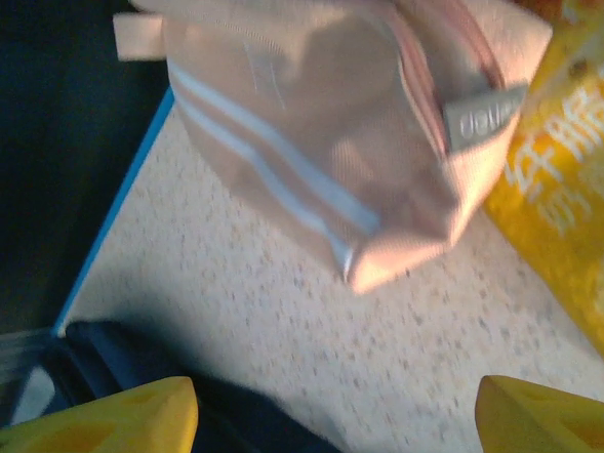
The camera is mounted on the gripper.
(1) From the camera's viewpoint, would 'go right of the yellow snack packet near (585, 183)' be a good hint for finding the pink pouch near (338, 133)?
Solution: no
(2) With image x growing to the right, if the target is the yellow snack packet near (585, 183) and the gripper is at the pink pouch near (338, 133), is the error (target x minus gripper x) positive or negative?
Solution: positive
